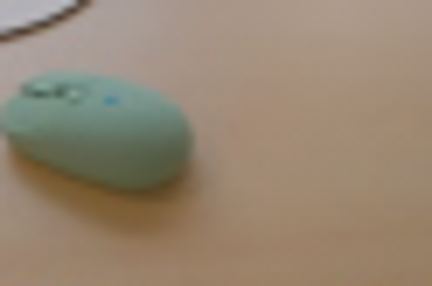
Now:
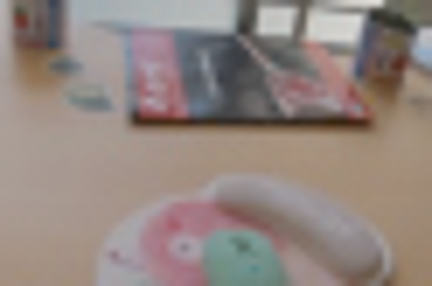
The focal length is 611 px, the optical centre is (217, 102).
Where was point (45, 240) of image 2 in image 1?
out of view
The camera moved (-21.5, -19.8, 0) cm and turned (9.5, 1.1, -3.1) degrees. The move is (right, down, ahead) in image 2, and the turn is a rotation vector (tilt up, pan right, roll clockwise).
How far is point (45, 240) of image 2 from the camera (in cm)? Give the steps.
Same point in image 1: out of view, so can't triangulate
Estimated depth ≈ 48.5 cm
